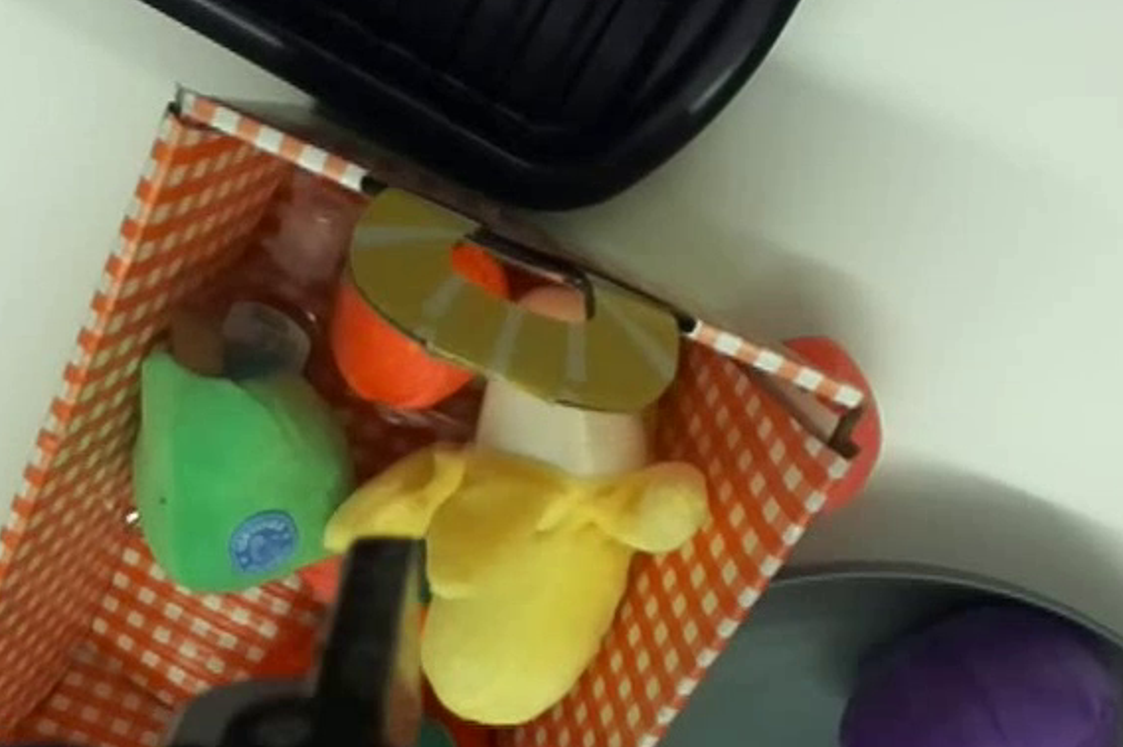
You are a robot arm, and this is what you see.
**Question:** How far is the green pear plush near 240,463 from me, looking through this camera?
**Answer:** Roughly 38.1 centimeters from the viewpoint.

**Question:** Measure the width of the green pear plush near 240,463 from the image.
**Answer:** About 5.8 centimeters, judging by the image.

